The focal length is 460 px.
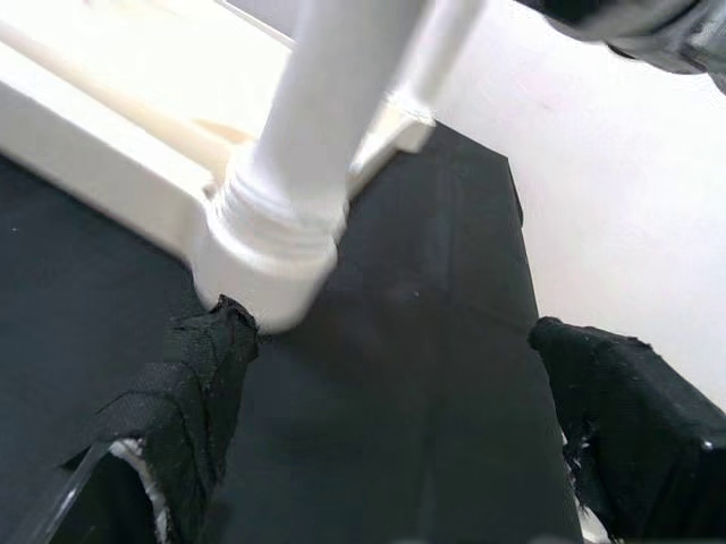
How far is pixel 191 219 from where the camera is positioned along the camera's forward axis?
0.700 ft

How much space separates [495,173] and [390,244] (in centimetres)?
32.9

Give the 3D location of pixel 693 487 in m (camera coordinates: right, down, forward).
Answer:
(0.043, 0.029, 0.061)

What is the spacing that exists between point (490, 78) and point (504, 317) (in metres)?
0.40

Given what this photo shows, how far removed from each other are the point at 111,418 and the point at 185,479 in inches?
0.60

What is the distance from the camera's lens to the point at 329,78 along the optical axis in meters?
0.17

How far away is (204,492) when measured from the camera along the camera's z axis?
7.6 cm

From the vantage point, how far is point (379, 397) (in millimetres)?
242

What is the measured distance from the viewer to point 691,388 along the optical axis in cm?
7.1

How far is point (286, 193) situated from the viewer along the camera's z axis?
0.19 metres

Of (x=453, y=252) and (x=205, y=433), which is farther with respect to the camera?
(x=453, y=252)

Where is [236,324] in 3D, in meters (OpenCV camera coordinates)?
(-0.026, 0.010, 0.091)

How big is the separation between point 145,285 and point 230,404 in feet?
0.51

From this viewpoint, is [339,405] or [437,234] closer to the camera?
[339,405]

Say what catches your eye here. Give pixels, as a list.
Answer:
- socket (267, 261)

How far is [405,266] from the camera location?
0.35 metres

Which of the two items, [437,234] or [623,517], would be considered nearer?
[623,517]

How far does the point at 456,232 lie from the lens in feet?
1.41
